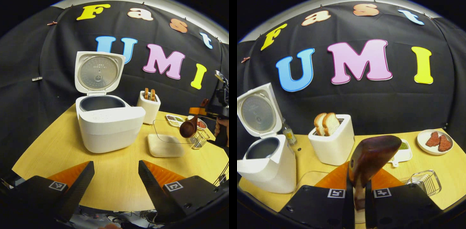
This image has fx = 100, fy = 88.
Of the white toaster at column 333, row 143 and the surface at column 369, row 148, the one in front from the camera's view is the surface at column 369, row 148.
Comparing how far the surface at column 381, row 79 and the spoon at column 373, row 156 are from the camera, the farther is the surface at column 381, row 79.
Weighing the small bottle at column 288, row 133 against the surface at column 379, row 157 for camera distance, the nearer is the surface at column 379, row 157.
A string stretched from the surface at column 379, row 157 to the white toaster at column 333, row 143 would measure 28.2 centimeters.
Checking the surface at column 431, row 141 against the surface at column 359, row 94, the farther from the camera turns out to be the surface at column 359, row 94.
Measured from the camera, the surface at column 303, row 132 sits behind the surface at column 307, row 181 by 42.8 centimeters.
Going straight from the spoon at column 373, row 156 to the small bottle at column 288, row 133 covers 59.0 centimeters.
